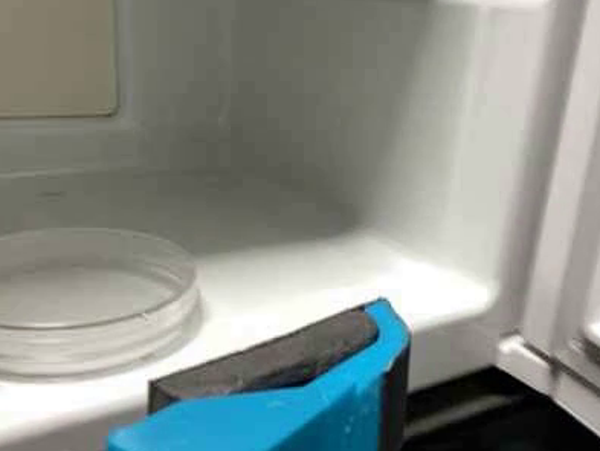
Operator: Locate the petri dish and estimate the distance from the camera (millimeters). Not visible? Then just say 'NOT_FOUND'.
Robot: [61, 300], 286 millimetres
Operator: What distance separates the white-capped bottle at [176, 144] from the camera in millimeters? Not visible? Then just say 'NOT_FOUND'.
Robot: NOT_FOUND
